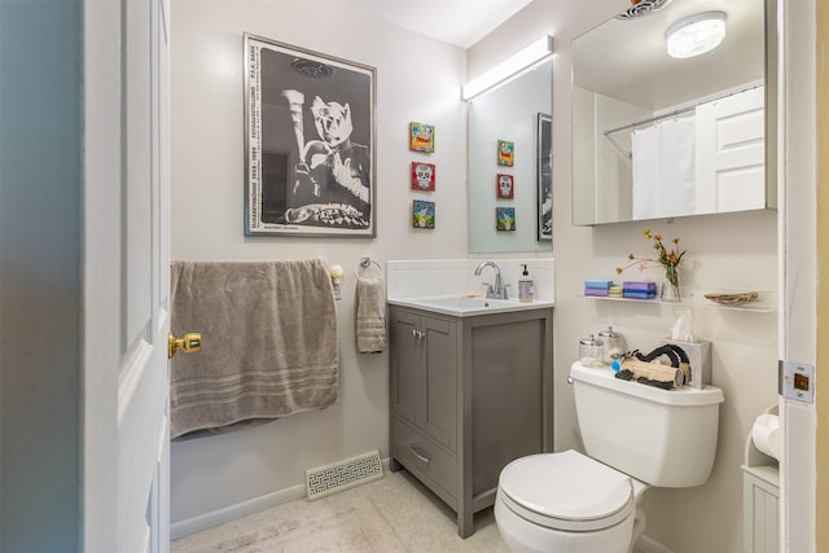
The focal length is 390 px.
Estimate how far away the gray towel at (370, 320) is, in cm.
193.7
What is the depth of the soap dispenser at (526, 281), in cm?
190.8
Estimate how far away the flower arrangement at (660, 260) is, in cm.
138.0
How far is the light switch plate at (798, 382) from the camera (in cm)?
60.3
